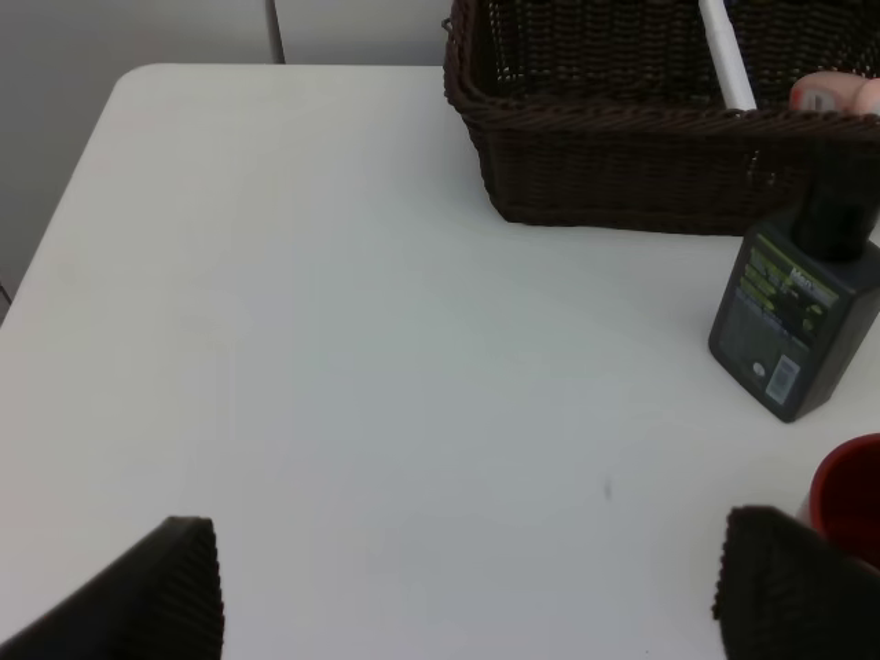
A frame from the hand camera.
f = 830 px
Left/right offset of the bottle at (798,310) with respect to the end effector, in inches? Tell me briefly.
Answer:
6.3 inches to the right, roughly.
